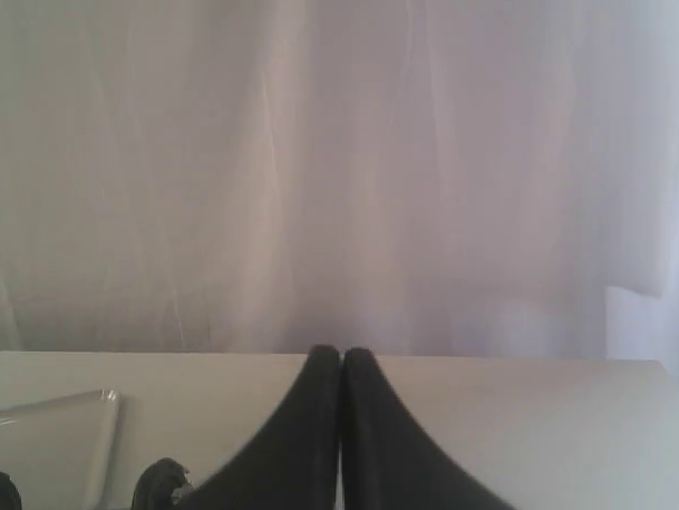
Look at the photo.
**Which one is deeper in the image, the point at <329, 258> or the point at <546, 497>?**
the point at <329, 258>

**What's the distance to the point at <221, 354> from the camera position?**
86.1 centimetres

**Estimate depth: the point at <143, 431>.**
68.3 centimetres

**What's the depth to the point at <6, 99>?**
78.1 centimetres

